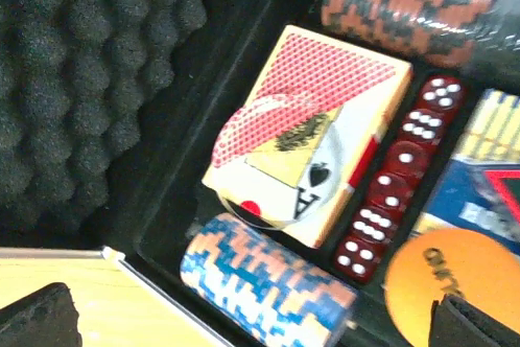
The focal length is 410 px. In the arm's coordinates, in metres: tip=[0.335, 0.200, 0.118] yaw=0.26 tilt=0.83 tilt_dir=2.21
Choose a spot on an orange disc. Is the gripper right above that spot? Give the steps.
Orange disc: at (450, 282)
Where the gripper would land: (324, 298)
Offset right in the image ≈ 0.044 m
Offset up in the image ≈ 0.006 m
Image right, in the arm's axes = (cos(yaw), sin(yaw)) = (cos(0.26), sin(0.26)) = (0.966, 0.257)
Image up, in the arm's axes = (-sin(yaw), cos(yaw)) = (-0.257, 0.966)
Move = offset right × image right + offset up × image up = 0.044 × (0.966, 0.257) + 0.006 × (-0.257, 0.966) = (0.041, 0.017) m
Target = tip + move = (0.335, 0.200) + (0.041, 0.017) = (0.376, 0.217) m
Length of the move = √(0.041² + 0.017²) = 0.044 m
Lined up (within 0.02 m)? 0.044 ≥ 0.02, so no
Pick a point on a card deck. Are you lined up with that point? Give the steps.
Card deck: at (320, 145)
Where the gripper would land: (324, 298)
Offset right in the image ≈ -0.001 m
Offset up in the image ≈ 0.063 m
Image right, in the arm's axes = (cos(yaw), sin(yaw)) = (cos(0.26), sin(0.26)) = (0.966, 0.257)
Image up, in the arm's axes = (-sin(yaw), cos(yaw)) = (-0.257, 0.966)
Move = offset right × image right + offset up × image up = -0.001 × (0.966, 0.257) + 0.063 × (-0.257, 0.966) = (-0.017, 0.061) m
Target = tip + move = (0.335, 0.200) + (-0.017, 0.061) = (0.318, 0.261) m
Length of the move = √((-0.017)² + 0.061²) = 0.063 m
Lined up (within 0.02 m)? 0.063 ≥ 0.02, so no
